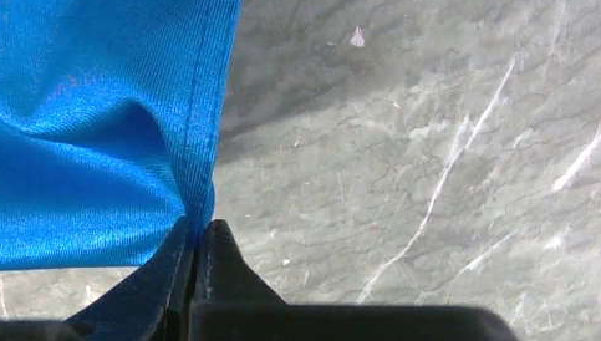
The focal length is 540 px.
How much distance lies between the hem at x=192, y=152 and the point at x=340, y=135, point to point in inches?
Answer:
2.1 in
Let me know the depth of the hem at x=192, y=152. (Unit: inches)
Answer:
6.1 in
In this photo, does the point at x=35, y=247 lie less than 4.1 in from the point the shot was taken from? Write 1 for yes and 0 for no.
Answer:
0
Is the point at x=189, y=148 more remote from the camera than the point at x=596, y=247? Write 1 for yes and 0 for no.
Answer:
0
Measure how far the point at x=35, y=247 and the point at x=596, y=247 are from each other. (Unit: inches)
Answer:
8.4 in
Estimate the true distance between the point at x=95, y=266 and the point at x=245, y=148. (Unit: inches)
Answer:
2.7 in
What is the Euclidean distance between the point at x=570, y=16 and the point at x=189, y=148 in inches?
Answer:
4.8 in
